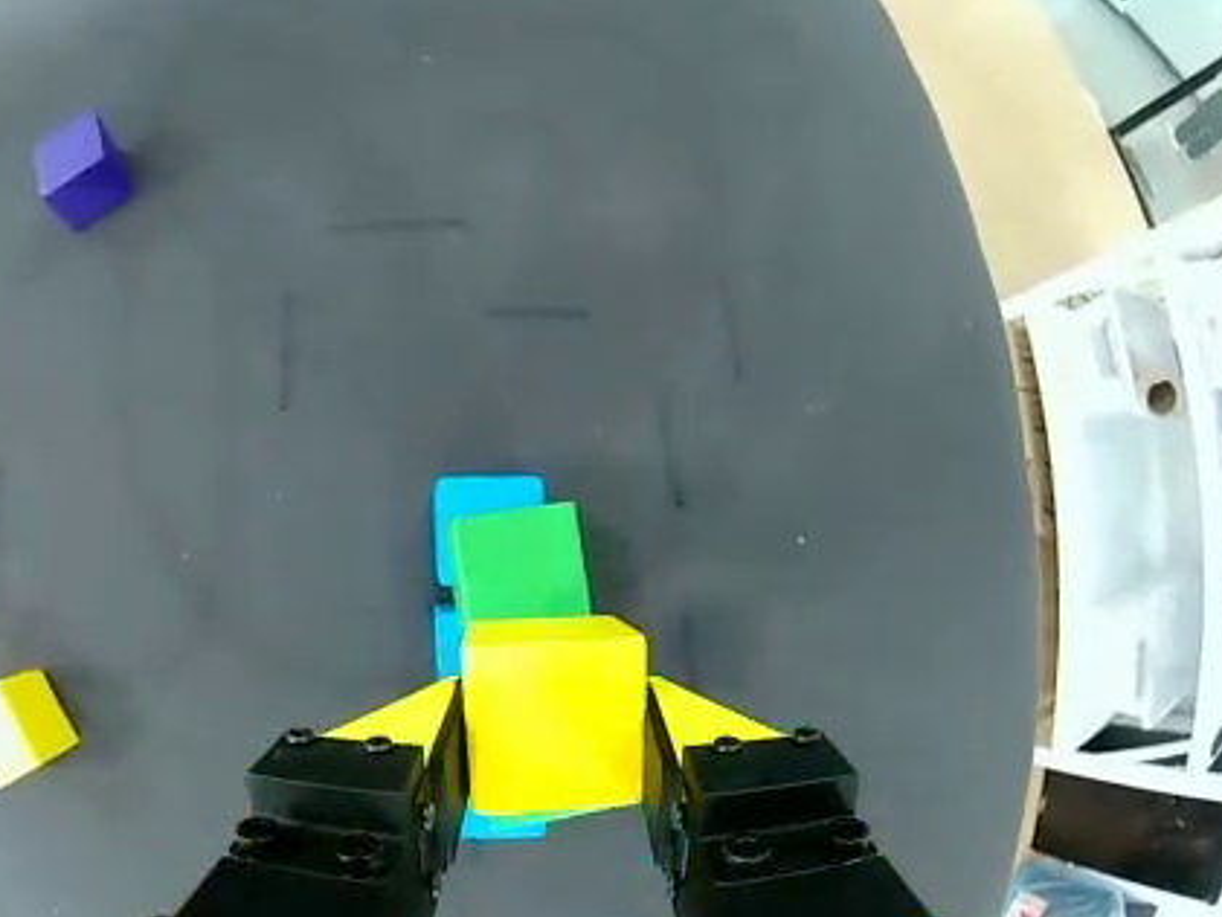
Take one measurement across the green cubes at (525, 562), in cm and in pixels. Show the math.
Physical span ≈ 3.0 cm
Edges: (451, 570), (581, 557)
Span in pixels = √((581 - 451)² + (570 - 557)²) = 131 px
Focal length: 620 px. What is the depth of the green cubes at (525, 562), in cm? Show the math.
Distance from the camera = focal length × physical span / span in pixels = 620 × 3.0 / 131 = 14.2 cm
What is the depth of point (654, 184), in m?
0.231
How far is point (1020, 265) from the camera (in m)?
1.301
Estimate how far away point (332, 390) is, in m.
0.191
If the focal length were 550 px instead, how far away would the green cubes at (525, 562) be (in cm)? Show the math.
Distance from the camera = focal length × physical span / span in pixels = 550 × 3.0 / 131 = 12.6 cm
